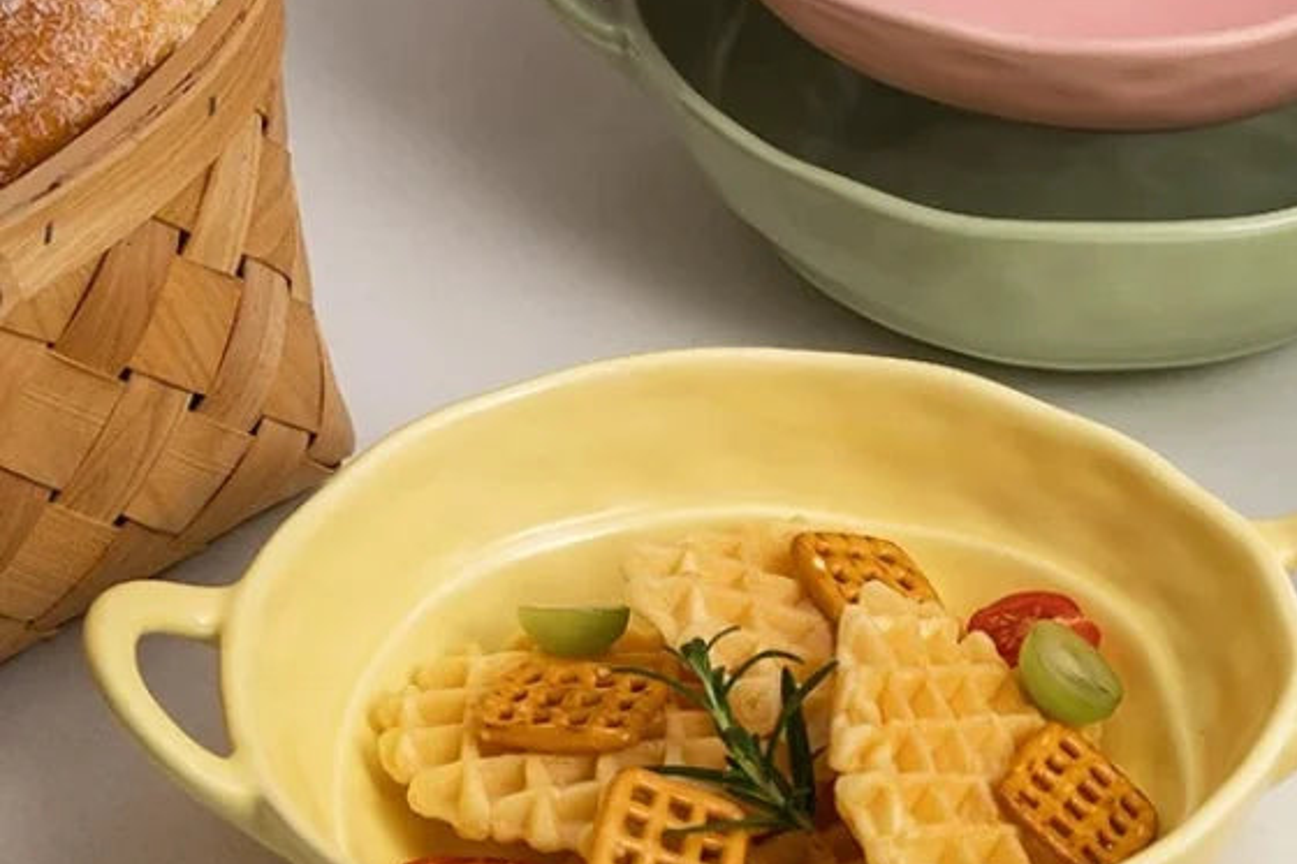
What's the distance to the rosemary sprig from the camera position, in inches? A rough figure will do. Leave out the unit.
35
